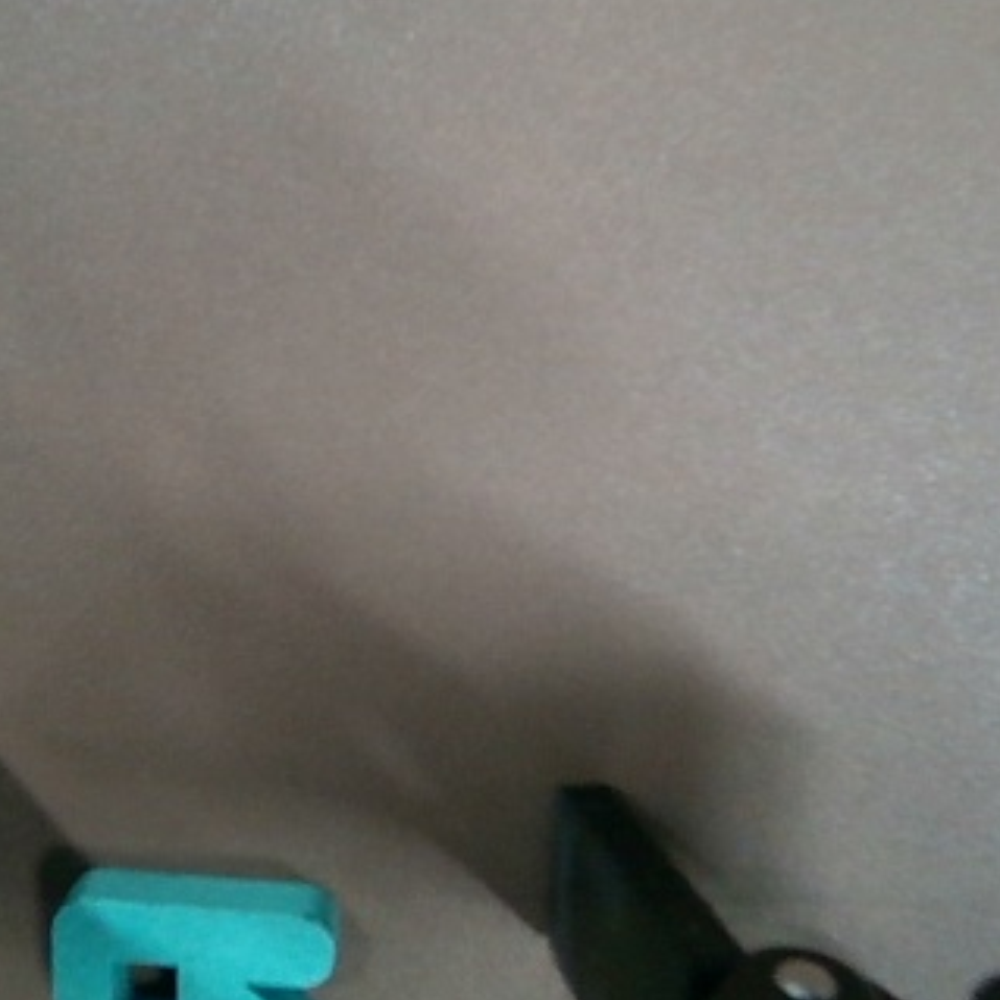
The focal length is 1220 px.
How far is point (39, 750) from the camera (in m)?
0.15
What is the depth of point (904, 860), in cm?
14.1
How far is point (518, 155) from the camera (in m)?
0.14
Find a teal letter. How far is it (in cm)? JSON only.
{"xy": [180, 970], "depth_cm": 14.4}
